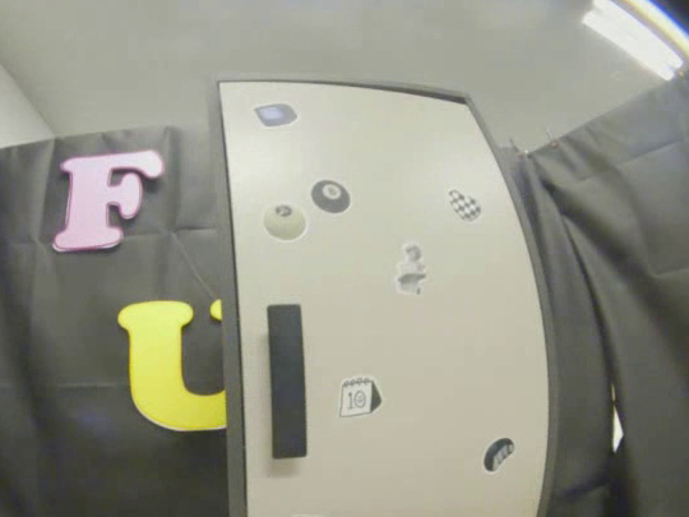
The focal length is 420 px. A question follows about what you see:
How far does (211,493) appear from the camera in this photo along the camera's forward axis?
0.70 meters

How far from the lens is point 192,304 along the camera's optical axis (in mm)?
860

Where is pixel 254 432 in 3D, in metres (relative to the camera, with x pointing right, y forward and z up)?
(-0.079, 0.350, -0.188)

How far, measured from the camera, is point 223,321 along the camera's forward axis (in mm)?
382

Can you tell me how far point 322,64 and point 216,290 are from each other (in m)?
1.90

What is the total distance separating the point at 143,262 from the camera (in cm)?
88.1

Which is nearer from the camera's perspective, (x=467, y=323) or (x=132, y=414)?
(x=467, y=323)

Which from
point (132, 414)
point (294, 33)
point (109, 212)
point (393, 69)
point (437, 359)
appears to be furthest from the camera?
point (393, 69)

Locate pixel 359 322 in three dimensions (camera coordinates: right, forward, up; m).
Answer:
(0.016, 0.424, -0.074)

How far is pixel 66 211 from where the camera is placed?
88.1 cm

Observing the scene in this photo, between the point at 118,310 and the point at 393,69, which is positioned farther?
the point at 393,69

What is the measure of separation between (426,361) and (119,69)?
7.707 ft

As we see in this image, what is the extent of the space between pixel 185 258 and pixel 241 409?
0.65 m

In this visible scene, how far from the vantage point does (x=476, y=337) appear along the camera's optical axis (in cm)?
46.5

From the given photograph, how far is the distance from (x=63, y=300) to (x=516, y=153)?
1.64 meters

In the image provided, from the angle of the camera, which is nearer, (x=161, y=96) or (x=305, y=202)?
(x=305, y=202)

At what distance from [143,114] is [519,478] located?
8.922ft

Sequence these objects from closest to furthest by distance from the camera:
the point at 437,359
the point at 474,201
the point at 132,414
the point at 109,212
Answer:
the point at 437,359
the point at 474,201
the point at 132,414
the point at 109,212

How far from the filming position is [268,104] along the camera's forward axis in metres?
0.53

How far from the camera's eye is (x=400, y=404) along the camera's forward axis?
1.340ft

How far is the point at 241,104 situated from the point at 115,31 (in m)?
1.82

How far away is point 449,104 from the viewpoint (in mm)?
621

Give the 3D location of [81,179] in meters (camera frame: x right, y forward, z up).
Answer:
(-0.688, 0.933, 0.281)
